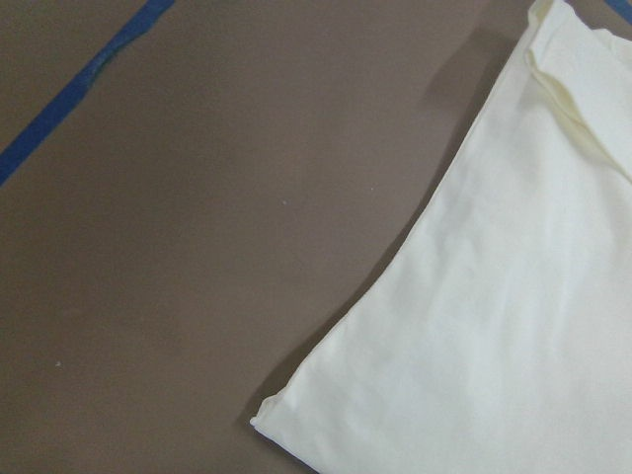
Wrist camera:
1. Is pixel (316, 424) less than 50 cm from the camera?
yep
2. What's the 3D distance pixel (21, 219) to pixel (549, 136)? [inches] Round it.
10 in
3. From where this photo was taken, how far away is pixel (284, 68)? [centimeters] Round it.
23 cm
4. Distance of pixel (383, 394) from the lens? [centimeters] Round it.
22 cm
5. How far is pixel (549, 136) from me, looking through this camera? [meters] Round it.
0.24 m
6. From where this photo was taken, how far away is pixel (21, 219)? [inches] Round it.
8 in
